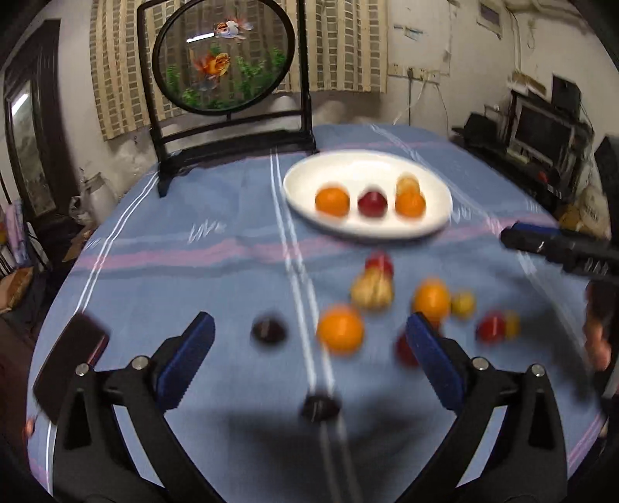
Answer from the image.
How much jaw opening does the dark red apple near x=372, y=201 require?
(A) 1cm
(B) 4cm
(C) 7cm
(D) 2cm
(B)
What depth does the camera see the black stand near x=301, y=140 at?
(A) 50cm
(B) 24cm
(A)
